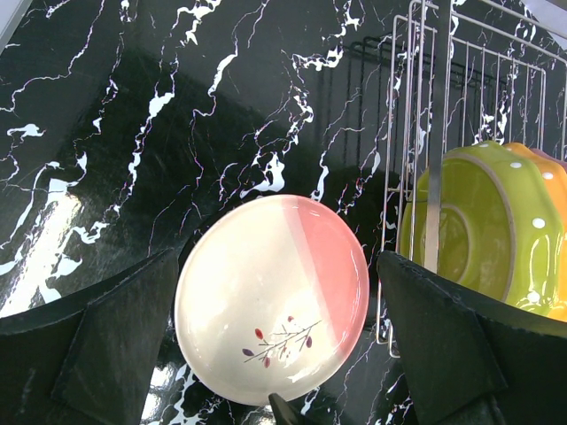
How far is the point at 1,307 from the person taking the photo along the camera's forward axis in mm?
261

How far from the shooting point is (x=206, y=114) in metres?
0.320

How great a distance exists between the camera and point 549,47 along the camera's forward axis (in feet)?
1.753

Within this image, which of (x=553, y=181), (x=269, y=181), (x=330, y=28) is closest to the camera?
(x=553, y=181)

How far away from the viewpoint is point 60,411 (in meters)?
0.073

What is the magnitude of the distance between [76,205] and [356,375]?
1.120 ft

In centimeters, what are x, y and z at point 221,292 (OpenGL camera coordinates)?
(-5.9, -7.2, -32.4)

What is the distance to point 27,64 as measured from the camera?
0.861 ft

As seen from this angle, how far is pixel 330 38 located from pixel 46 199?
1.032 ft

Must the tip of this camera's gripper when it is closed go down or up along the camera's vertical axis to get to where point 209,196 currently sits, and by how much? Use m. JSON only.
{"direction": "up", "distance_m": 0.038}

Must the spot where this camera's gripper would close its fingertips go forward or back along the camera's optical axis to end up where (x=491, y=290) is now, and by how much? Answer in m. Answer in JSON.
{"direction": "forward", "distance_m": 0.104}

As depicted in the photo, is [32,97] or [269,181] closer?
[32,97]

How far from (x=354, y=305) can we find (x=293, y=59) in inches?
10.69

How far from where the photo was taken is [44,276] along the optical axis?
27.1 centimetres

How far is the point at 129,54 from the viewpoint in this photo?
11.48 inches

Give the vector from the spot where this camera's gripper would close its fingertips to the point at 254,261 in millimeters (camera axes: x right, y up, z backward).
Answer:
(-27, -25, -187)

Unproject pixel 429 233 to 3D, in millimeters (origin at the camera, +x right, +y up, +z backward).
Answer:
(125, -15, -299)

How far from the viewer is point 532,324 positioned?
70 mm

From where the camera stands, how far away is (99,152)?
0.285 metres

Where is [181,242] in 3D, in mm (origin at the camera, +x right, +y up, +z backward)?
(-94, -24, -314)

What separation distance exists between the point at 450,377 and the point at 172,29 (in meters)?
0.333

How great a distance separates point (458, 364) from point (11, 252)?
309 millimetres

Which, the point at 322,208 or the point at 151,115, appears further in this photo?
the point at 322,208

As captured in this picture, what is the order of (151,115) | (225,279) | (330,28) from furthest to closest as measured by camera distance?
(330,28) → (225,279) → (151,115)

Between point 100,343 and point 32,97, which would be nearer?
point 100,343

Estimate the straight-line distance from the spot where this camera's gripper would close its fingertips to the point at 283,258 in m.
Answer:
0.201

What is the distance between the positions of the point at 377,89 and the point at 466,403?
378mm
